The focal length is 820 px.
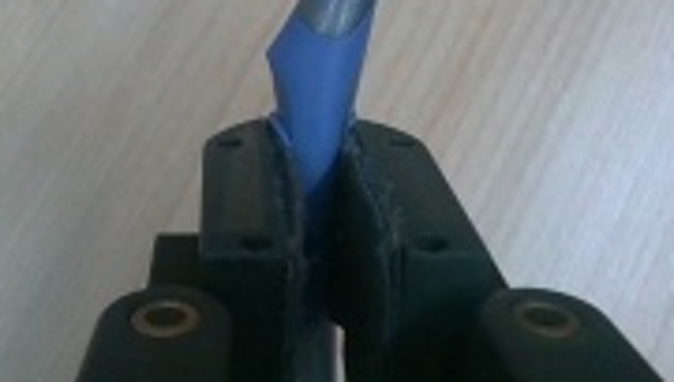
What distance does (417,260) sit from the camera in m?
0.079

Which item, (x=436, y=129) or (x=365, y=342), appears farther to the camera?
(x=436, y=129)

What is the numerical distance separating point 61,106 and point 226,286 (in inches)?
5.71

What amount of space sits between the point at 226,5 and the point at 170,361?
0.160m

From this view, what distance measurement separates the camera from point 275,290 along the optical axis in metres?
0.079

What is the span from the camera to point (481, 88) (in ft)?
0.700

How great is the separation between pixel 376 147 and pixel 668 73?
14.3cm

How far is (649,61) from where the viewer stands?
0.712 feet

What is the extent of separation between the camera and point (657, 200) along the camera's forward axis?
21.2 centimetres

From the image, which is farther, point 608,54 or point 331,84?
point 608,54

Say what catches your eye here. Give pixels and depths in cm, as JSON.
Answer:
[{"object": "blue handle", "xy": [320, 61], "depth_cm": 9.6}]

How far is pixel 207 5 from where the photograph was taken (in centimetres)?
21.2

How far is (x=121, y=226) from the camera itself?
202 mm

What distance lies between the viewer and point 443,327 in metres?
0.081

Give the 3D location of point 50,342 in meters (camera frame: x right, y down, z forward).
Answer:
(-0.072, 0.038, 0.197)

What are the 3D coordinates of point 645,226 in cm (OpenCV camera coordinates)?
(7.5, 0.8, 21.1)

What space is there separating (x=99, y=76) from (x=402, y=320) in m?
0.151

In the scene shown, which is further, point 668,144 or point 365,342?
point 668,144
